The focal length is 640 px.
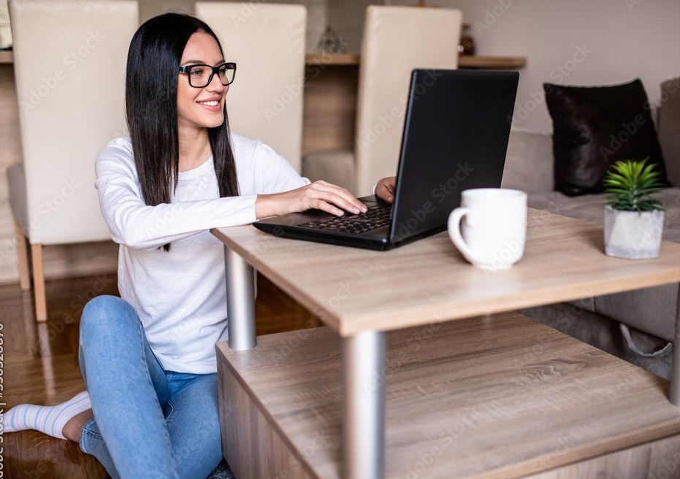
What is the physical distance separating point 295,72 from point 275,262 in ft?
5.16

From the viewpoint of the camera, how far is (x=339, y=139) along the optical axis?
287 cm

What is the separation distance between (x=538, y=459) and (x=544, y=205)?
4.07ft

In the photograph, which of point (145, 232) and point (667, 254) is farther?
point (145, 232)

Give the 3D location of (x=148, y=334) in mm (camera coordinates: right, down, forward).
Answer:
(-347, 173, 1163)

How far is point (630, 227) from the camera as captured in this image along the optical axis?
715mm

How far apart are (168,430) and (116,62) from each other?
1298 mm

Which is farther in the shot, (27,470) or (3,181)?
(3,181)

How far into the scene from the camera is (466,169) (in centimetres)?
87

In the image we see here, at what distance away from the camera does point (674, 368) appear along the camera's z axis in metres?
0.77

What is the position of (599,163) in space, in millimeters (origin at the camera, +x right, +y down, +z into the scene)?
(769, -224, 1890)

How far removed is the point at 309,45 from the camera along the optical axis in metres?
5.23

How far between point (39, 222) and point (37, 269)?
15 centimetres

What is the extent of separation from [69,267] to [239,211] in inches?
74.5

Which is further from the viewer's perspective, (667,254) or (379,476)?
(667,254)

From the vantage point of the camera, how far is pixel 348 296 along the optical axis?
59 cm

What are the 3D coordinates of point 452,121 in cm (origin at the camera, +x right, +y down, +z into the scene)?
(14, -14, 78)

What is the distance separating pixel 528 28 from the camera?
284cm

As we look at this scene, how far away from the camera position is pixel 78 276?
253cm

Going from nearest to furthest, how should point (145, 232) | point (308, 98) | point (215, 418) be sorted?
point (145, 232) → point (215, 418) → point (308, 98)

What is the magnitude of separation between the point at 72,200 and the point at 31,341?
45 centimetres

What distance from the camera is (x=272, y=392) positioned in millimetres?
819

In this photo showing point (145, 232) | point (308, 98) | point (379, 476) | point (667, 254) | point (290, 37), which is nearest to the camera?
point (379, 476)
